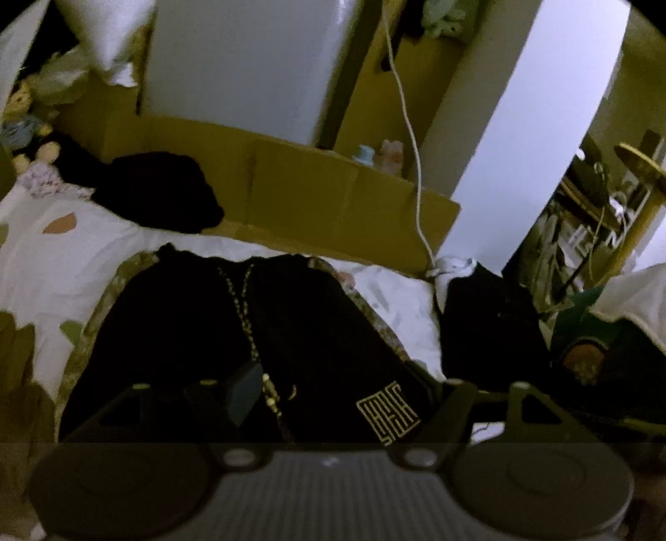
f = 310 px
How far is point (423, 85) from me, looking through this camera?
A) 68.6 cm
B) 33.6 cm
A
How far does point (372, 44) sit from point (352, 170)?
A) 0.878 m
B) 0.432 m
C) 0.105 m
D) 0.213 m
B
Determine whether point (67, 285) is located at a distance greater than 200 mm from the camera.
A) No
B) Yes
B
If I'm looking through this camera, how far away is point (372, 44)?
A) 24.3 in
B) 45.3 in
A
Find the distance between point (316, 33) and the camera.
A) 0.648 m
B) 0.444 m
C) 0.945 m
B
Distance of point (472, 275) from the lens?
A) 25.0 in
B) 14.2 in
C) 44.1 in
A
